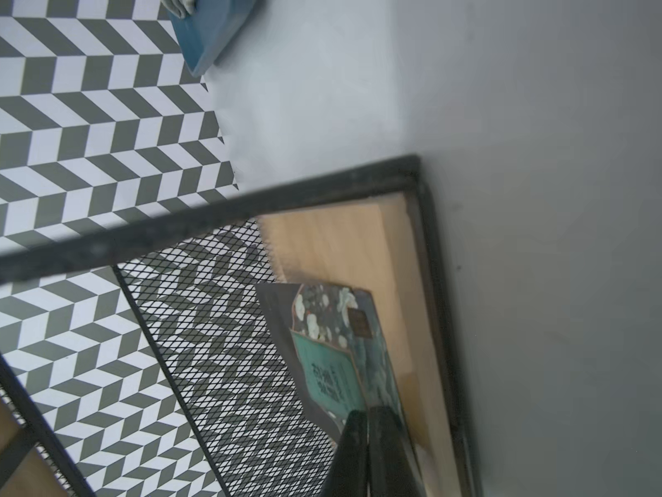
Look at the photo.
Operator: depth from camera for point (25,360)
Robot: About 309 mm.
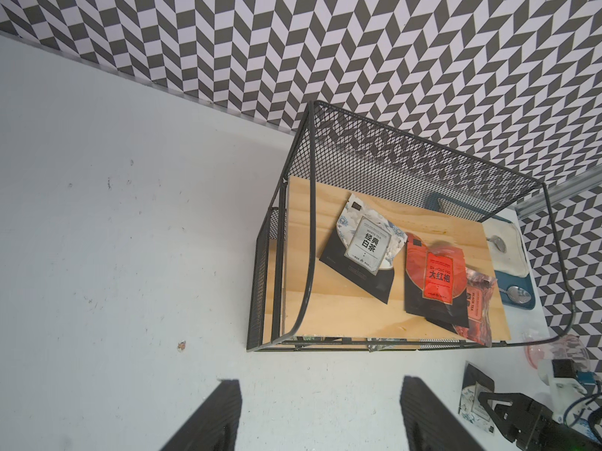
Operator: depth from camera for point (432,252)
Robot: About 295 mm.
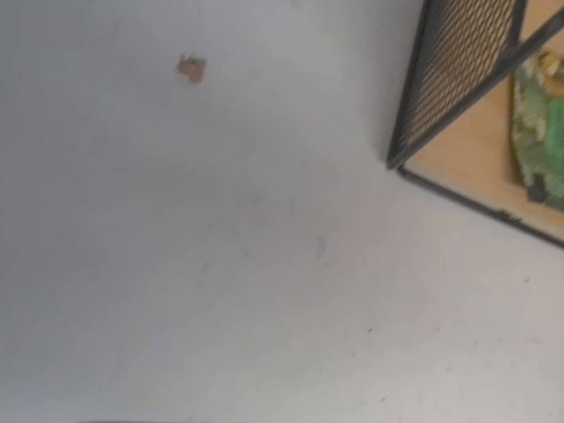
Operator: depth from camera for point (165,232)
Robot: About 196 mm.
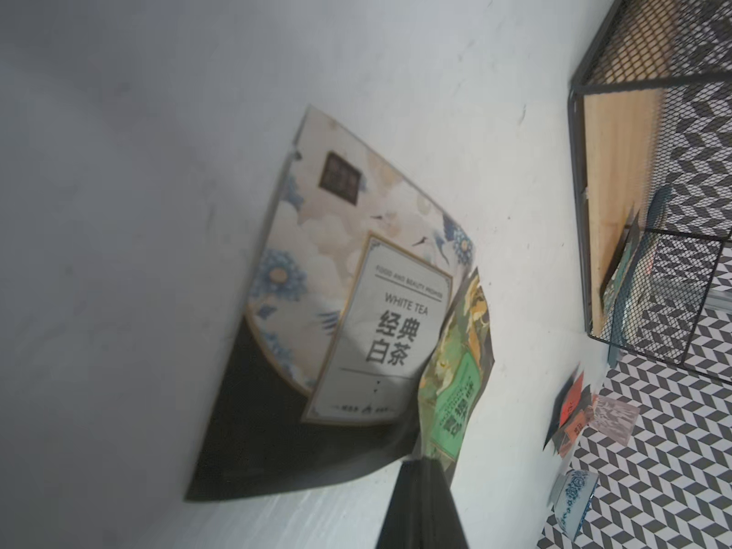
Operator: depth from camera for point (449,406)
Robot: About 121 mm.
